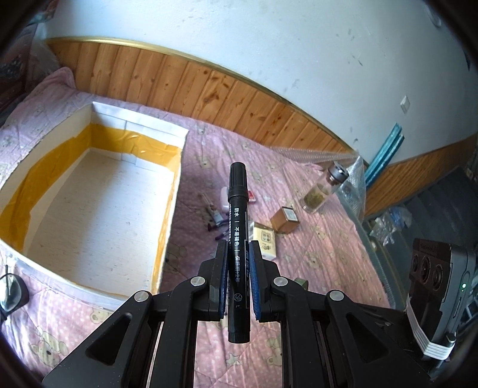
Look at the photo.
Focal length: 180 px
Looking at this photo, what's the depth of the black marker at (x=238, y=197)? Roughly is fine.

It's 0.13 m away.

